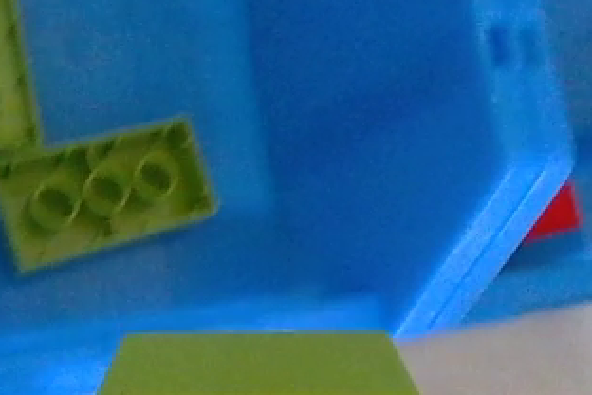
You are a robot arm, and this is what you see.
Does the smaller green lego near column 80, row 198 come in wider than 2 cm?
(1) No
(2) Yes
2
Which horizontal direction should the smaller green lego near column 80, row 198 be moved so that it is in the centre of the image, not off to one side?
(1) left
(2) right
2
